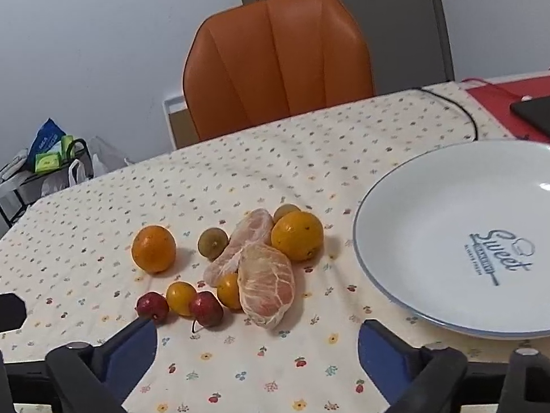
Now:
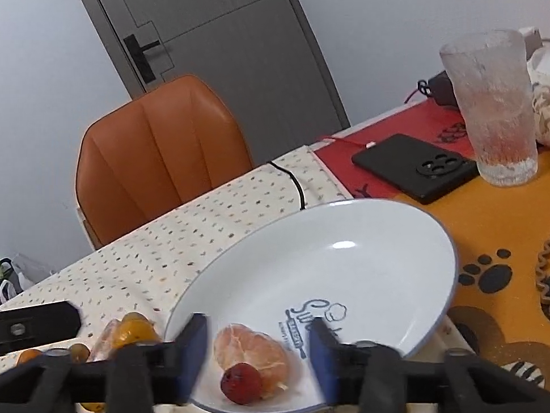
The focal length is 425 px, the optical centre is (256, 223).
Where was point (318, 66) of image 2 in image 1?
[436, 13]
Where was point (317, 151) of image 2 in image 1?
[469, 90]
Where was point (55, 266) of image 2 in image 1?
[130, 156]
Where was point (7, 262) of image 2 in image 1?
[80, 142]
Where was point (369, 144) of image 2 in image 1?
[525, 98]
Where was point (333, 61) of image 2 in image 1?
[452, 11]
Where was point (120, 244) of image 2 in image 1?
[248, 136]
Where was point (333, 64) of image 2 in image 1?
[451, 14]
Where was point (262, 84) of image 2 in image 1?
[377, 17]
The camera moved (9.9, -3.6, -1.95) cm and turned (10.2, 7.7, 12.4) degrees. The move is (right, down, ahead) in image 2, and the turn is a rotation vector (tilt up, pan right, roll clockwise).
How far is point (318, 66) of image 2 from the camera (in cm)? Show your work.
Same point in image 1: (436, 13)
Lens distortion: too large to triangulate
Depth ≈ 192.8 cm
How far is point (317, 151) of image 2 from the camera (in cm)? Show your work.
Same point in image 1: (469, 90)
Lens distortion: too large to triangulate
Depth ≈ 60.2 cm
